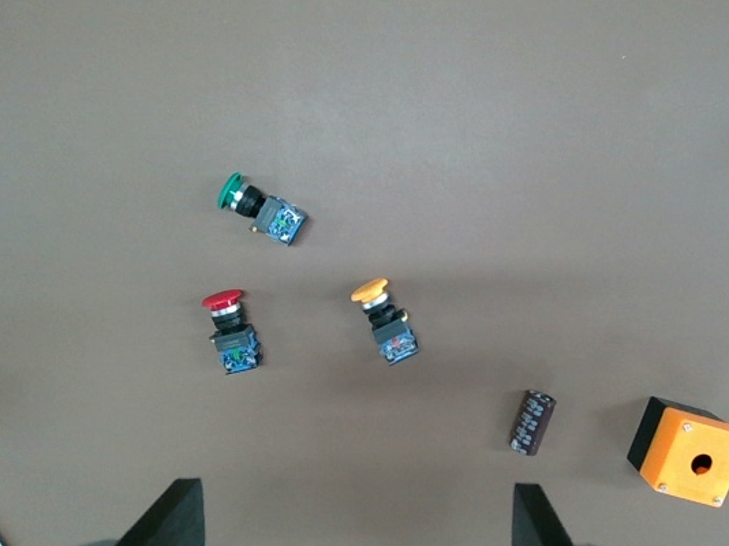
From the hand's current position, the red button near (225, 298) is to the left.
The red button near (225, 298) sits fifty-one centimetres from the camera.
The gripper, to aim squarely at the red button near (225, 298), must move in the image up.
